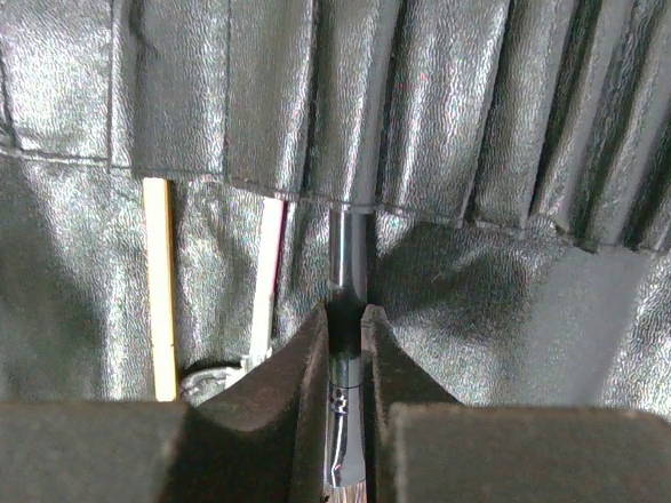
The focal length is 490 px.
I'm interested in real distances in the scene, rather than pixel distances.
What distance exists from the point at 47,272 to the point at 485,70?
150 millimetres

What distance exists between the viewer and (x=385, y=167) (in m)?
0.131

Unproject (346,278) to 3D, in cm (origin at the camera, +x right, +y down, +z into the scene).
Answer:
(0.3, 0.7, 13.7)

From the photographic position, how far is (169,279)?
15.3cm

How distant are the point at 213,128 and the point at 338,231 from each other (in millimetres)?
44

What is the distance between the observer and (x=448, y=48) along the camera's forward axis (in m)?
0.117

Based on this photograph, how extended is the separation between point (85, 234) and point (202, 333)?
48mm

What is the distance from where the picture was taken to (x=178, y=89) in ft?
0.440

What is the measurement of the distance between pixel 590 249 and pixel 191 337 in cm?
12.3

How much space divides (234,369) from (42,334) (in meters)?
0.072

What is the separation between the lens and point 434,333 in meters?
0.144

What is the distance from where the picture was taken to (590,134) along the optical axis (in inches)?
4.59

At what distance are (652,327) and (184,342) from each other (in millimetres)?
141

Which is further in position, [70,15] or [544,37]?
[70,15]

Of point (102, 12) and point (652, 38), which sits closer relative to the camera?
point (652, 38)

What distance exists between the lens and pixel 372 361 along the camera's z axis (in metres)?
0.096

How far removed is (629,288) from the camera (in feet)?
0.419

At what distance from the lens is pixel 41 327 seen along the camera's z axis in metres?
0.177

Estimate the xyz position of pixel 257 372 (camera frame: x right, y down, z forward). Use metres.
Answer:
(-0.014, 0.022, 0.093)

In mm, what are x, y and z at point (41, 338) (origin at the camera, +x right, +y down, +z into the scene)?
(-103, 31, 179)

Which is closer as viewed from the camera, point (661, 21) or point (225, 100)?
point (661, 21)
